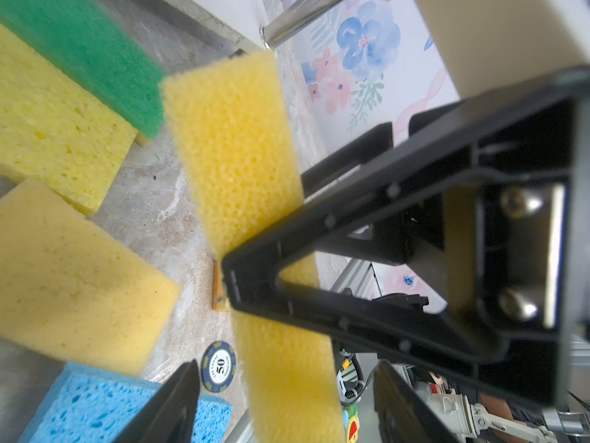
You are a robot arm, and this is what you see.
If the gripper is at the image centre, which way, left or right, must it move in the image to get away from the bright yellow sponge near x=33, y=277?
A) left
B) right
B

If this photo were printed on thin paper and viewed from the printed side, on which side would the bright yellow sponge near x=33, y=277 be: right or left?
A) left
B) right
A

